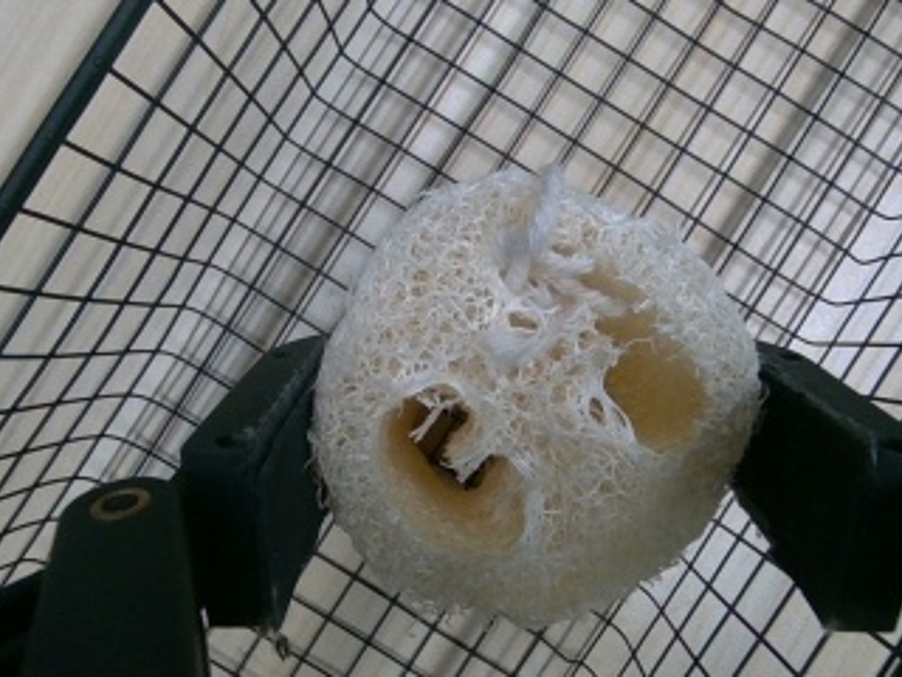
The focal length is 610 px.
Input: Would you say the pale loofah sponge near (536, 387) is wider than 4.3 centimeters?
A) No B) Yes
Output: B) Yes
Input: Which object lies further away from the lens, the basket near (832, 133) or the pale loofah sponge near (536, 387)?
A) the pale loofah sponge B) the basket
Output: B) the basket
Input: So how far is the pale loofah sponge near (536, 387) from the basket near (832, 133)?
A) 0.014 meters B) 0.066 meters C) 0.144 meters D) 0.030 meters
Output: C) 0.144 meters
